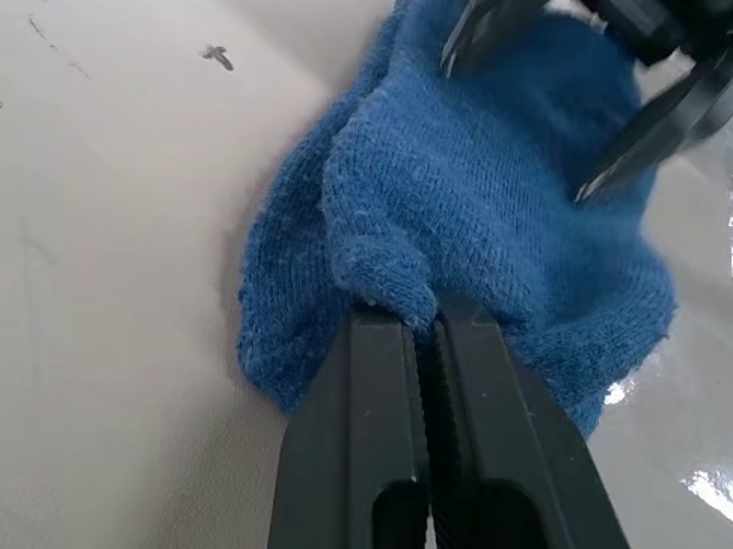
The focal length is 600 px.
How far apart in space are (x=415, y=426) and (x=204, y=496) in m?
0.043

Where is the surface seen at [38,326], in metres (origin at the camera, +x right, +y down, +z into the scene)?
(-0.052, 0.008, 0.093)

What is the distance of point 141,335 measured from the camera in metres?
0.099

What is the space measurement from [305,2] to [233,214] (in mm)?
99

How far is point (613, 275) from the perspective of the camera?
0.447ft

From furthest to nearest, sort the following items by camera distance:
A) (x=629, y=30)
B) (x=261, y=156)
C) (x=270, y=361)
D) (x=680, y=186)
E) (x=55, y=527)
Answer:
(x=680, y=186), (x=629, y=30), (x=261, y=156), (x=270, y=361), (x=55, y=527)

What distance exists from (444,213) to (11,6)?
0.355 ft

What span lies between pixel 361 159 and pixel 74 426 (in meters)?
0.071

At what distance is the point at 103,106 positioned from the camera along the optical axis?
125 mm

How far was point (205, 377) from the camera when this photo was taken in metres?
0.100

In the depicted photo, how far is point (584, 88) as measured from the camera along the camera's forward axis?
0.178 m

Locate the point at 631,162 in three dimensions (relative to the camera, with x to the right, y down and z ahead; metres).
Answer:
(0.069, -0.029, 0.154)

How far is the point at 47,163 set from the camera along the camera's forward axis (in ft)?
0.363

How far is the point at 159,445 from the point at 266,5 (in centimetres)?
13.7

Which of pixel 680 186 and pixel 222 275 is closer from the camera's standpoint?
pixel 222 275

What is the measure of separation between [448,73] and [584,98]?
45 mm

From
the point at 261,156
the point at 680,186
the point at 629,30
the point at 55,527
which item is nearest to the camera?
the point at 55,527

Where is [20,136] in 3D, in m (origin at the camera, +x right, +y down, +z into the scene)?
(-0.067, -0.027, 0.111)

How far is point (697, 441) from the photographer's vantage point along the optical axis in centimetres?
15.4

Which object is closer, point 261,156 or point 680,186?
point 261,156

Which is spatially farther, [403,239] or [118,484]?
[403,239]

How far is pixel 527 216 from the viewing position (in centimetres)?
14.0

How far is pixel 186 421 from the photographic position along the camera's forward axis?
0.095 m
